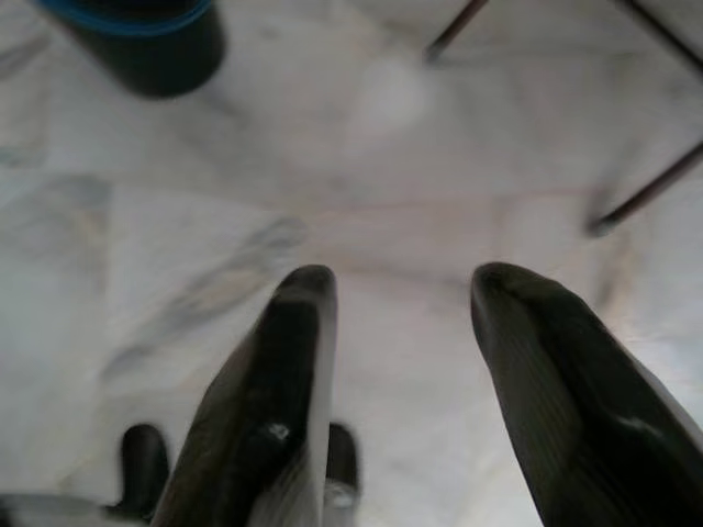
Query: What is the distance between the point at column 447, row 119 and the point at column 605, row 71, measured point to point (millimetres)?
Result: About 317 millimetres
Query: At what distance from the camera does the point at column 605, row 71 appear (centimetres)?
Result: About 83.6 centimetres
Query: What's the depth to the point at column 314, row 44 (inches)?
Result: About 33.8 inches
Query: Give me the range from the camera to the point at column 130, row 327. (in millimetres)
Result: About 699 millimetres
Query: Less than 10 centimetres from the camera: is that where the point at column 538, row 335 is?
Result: Yes
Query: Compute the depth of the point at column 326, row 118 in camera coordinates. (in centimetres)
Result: About 82.4 centimetres
